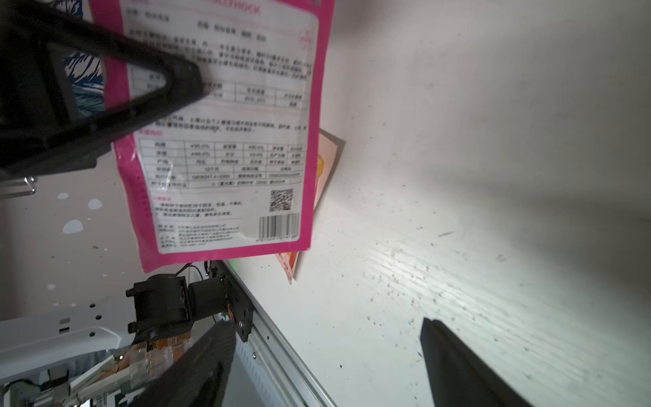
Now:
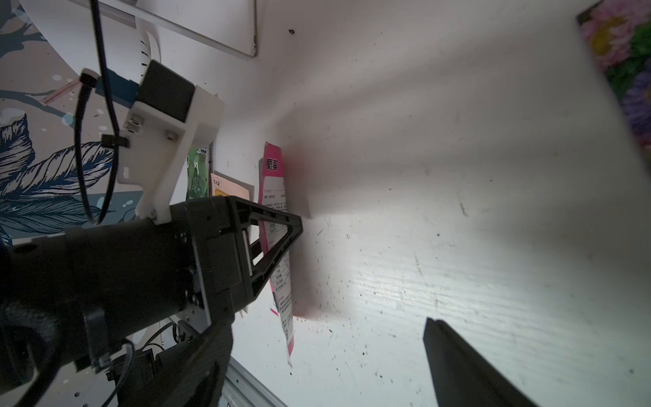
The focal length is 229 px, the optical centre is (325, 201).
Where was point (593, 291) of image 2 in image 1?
out of view
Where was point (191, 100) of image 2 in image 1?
moved
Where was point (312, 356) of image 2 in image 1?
[376, 366]
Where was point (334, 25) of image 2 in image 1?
out of view
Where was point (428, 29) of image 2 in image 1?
out of view
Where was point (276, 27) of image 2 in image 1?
out of view
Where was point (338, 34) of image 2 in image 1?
out of view
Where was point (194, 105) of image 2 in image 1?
moved
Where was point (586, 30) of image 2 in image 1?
out of view
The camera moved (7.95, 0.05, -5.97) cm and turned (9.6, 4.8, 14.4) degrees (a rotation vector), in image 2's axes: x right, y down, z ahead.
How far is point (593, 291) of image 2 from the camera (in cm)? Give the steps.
Same point in image 1: out of view, so can't triangulate
Estimated depth ≈ 10.8 cm
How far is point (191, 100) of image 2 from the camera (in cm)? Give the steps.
Same point in image 1: it moved, so can't triangulate
Estimated depth ≈ 15.6 cm
